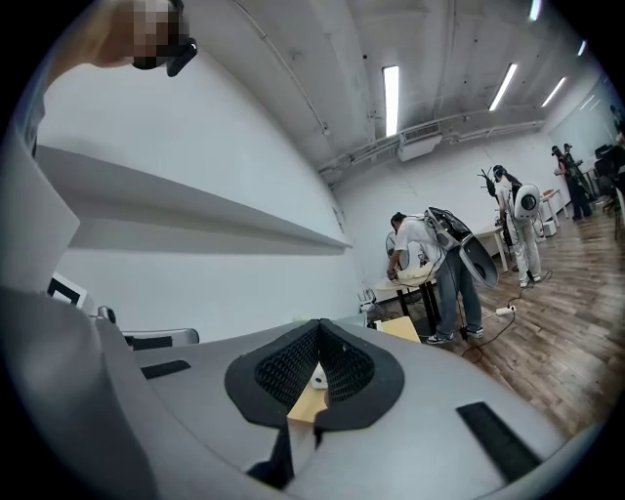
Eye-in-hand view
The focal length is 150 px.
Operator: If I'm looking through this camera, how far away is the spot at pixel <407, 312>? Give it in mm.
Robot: 1649 mm
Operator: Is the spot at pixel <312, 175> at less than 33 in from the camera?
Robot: no
